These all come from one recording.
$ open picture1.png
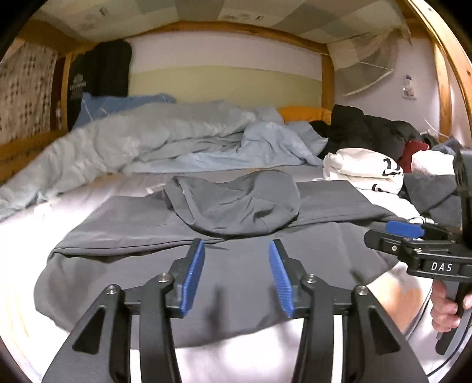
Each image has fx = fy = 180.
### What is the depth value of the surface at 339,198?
About 36.7 cm.

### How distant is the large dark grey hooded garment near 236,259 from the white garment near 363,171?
About 47.9 cm.

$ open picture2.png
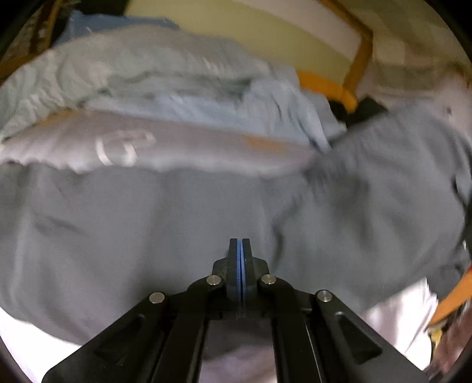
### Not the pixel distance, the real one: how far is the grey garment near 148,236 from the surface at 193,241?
About 4.6 cm.

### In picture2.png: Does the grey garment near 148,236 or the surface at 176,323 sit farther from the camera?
The grey garment near 148,236.

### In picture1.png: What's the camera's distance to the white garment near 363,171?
About 44.6 cm.

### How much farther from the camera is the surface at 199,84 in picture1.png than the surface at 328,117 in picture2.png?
29.8 cm.

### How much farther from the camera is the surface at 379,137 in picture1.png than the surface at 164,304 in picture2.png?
53.4 cm.

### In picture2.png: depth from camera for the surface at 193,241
About 17.7 cm.

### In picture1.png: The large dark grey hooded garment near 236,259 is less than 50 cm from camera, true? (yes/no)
Yes.

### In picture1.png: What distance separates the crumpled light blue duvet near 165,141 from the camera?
About 67.0 cm.

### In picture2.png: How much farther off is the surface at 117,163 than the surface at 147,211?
About 5.4 cm.

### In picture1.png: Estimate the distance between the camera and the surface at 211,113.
About 85.0 cm.

